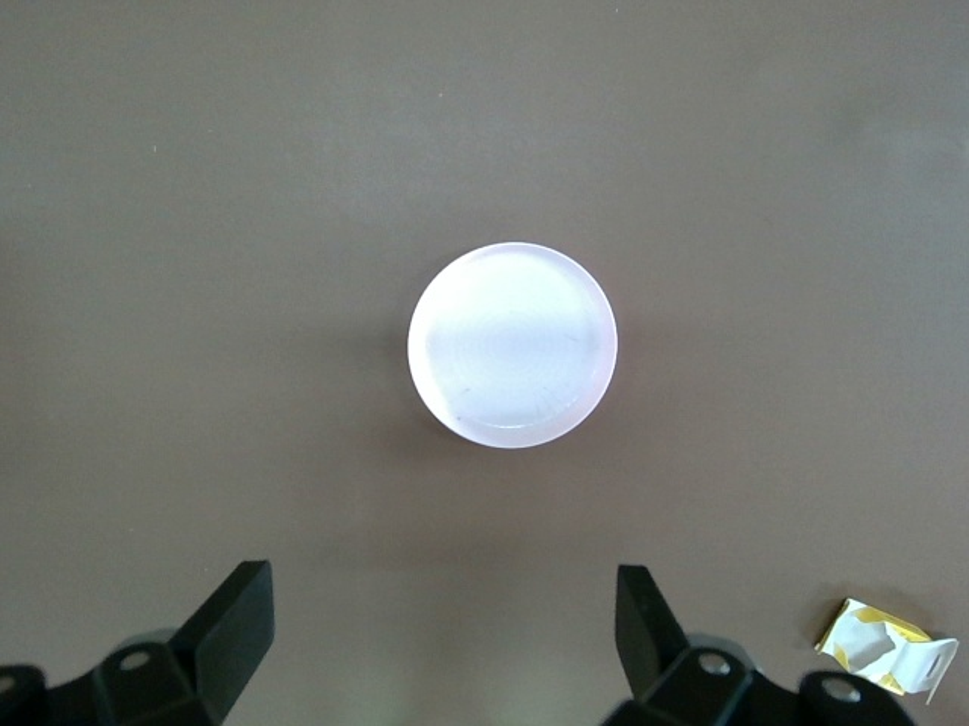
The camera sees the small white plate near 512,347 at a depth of 533 mm.
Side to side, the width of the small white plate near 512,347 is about 185 mm.
